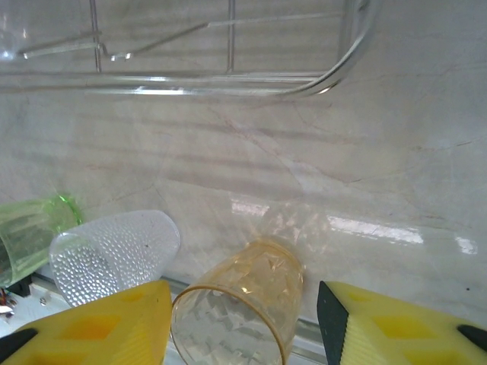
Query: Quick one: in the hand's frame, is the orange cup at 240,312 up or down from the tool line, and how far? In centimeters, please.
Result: Go 8 cm down.
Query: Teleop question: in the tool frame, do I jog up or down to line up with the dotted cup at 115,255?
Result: Move the gripper down.
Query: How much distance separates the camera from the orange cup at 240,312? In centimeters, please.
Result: 18 cm.
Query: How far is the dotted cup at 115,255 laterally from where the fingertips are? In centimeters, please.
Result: 9 cm to the left.
